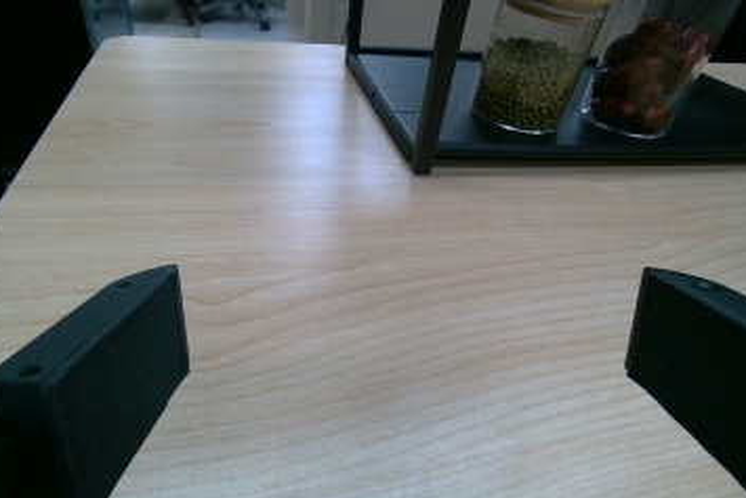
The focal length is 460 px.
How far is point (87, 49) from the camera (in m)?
1.068
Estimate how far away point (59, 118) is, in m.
0.271
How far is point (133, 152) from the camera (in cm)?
24.8
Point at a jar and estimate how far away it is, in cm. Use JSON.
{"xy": [545, 30], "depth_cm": 27.2}
